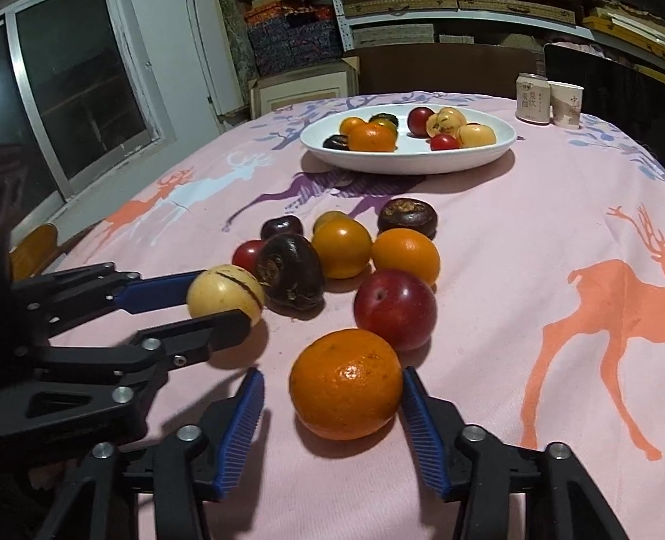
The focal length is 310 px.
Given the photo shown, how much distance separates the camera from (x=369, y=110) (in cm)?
42.2

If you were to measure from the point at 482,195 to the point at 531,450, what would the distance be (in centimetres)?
22.0

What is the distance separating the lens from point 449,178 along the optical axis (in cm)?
27.0

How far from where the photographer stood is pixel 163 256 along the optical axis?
26.3cm

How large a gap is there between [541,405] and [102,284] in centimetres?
22.0

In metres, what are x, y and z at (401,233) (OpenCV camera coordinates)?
(0.038, -0.020, 0.165)

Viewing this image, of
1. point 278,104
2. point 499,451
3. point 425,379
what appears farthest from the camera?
point 278,104

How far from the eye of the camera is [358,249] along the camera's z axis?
172 mm

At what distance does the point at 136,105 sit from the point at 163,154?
323 mm

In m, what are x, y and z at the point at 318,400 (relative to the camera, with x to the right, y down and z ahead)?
(-0.005, 0.043, 0.096)

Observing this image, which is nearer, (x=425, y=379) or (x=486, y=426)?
(x=486, y=426)

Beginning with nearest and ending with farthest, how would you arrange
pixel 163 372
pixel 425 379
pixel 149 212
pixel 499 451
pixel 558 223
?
pixel 499 451
pixel 163 372
pixel 425 379
pixel 558 223
pixel 149 212

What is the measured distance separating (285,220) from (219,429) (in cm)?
16.4

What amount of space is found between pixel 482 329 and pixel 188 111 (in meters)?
1.647

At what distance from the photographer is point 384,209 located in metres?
0.211

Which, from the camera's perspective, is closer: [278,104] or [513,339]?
[513,339]

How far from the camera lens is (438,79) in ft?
3.713

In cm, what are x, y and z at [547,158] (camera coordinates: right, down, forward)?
(25.7, -14.2, 28.7)

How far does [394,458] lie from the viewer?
100 millimetres

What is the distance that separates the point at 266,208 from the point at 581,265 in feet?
0.886

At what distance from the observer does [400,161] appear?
245 mm

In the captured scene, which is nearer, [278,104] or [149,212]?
[149,212]

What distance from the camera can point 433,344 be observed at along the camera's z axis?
0.141 metres
